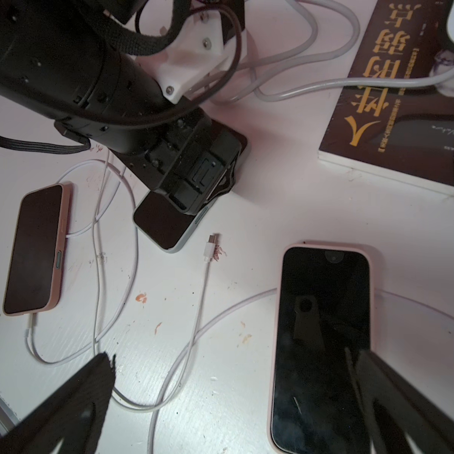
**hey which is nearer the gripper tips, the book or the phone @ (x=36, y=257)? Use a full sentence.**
Of the book and the phone @ (x=36, y=257), the one closer to the gripper's fingertips is the book.

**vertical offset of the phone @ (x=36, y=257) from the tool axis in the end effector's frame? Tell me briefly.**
You'd move 85 mm down.

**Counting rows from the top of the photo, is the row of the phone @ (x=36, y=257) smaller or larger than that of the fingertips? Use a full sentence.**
The row number is smaller for the phone @ (x=36, y=257).

